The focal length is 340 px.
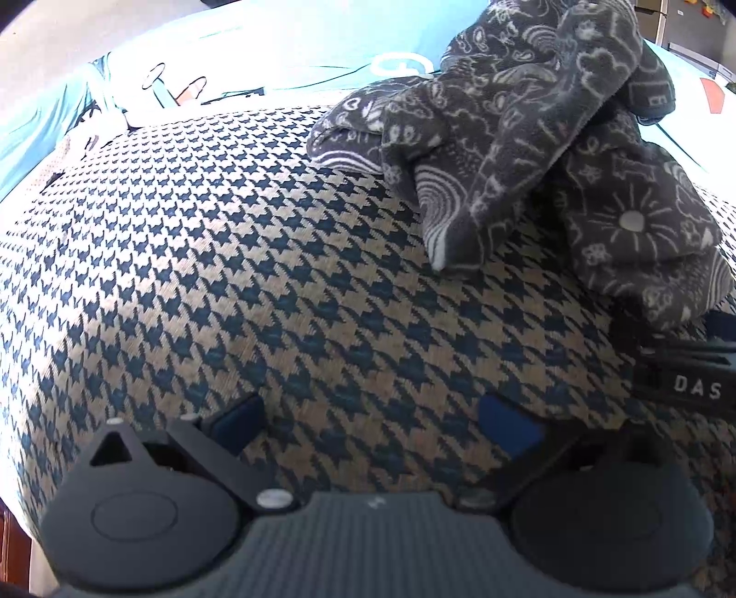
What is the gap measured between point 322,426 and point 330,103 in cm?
38.5

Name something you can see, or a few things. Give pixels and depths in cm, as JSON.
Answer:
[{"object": "garment", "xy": [529, 138], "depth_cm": 12.1}, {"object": "pale blue sheet", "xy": [276, 51], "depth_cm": 35.3}, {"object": "blue-and-tan houndstooth cloth", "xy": [221, 258], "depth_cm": 21.3}]

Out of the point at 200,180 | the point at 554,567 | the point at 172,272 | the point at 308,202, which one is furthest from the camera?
the point at 200,180

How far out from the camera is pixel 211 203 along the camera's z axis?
252mm

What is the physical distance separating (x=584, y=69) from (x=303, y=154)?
0.823ft

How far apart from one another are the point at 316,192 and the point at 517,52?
0.177 m

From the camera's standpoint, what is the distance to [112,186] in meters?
0.288

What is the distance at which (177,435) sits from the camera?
77 millimetres

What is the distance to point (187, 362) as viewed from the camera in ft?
0.541

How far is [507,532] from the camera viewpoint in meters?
0.050

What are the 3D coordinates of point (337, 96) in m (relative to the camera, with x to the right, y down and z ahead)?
(-0.049, -0.280, 0.368)

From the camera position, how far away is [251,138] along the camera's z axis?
0.317 metres

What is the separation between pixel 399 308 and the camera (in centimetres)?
18.1

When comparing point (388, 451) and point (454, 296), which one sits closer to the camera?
point (388, 451)

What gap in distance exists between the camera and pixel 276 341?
172 millimetres

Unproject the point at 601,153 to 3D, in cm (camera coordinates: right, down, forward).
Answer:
(14.1, -10.2, 16.1)

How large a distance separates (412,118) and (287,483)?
0.639ft

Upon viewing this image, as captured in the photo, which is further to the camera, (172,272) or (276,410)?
(172,272)
